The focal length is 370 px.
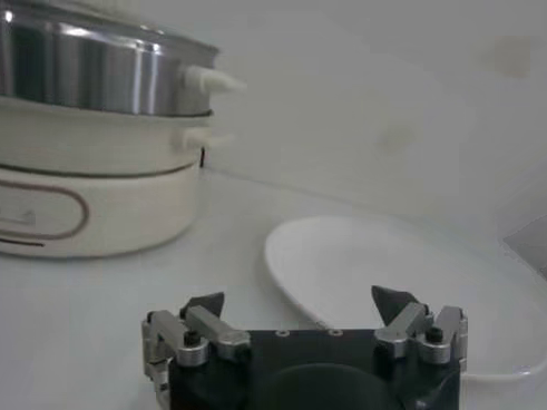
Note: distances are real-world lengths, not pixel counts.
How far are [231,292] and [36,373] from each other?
0.564 feet

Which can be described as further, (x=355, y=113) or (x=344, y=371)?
(x=355, y=113)

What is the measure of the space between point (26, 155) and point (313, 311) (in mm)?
277

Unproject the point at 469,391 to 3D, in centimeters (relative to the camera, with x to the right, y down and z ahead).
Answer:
(15.9, 15.1, 28.7)

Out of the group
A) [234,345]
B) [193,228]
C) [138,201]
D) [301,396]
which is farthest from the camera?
[193,228]

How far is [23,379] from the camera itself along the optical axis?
0.238 metres

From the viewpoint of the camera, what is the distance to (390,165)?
702 mm

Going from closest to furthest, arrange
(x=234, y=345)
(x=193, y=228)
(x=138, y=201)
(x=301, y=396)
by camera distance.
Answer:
1. (x=301, y=396)
2. (x=234, y=345)
3. (x=138, y=201)
4. (x=193, y=228)

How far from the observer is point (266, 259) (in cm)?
38.4

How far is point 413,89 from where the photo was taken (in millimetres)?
660

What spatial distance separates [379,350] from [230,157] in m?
0.633

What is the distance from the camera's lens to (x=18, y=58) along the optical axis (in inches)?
10.97

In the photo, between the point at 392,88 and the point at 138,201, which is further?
the point at 392,88

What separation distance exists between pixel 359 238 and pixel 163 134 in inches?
12.33

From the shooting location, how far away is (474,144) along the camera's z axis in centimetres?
66.7

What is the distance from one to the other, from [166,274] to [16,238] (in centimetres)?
13.9

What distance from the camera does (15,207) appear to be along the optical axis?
1.073ft

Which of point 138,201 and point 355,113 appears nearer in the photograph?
point 138,201

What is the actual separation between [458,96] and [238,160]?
427 millimetres

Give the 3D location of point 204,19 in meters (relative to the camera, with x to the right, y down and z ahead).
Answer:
(-0.131, -0.352, 0.705)

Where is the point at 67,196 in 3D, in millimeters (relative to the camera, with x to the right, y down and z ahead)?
(-184, -7, 332)

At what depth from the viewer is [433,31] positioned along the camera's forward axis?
630mm

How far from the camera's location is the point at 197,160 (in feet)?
1.522
